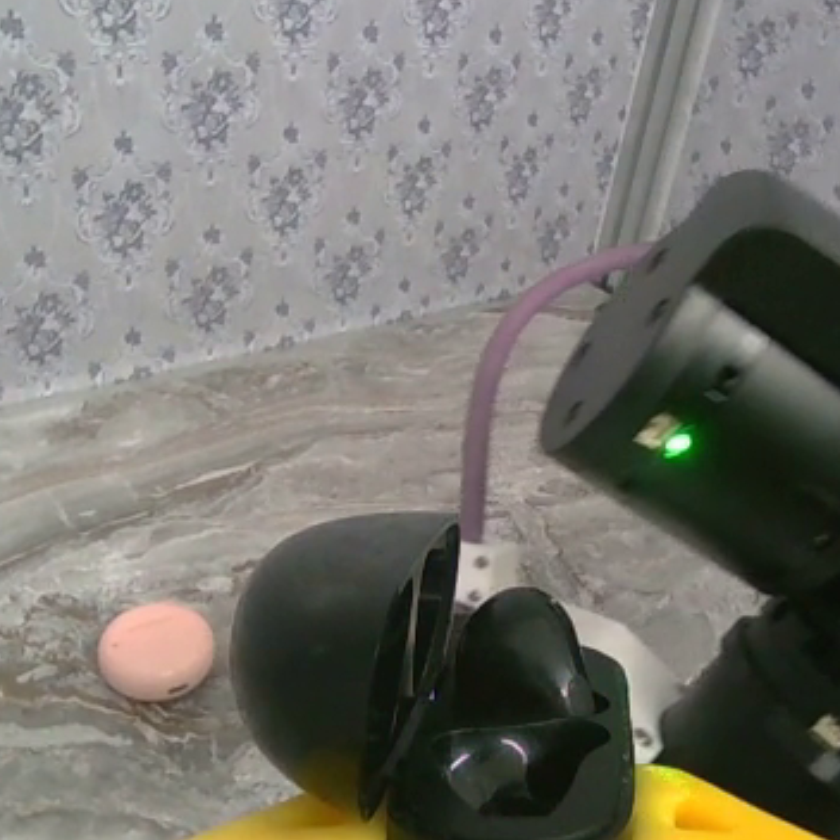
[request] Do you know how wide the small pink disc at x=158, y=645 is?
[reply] Probably around 0.049 meters.
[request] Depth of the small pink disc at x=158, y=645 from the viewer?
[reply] It's about 0.410 meters away.
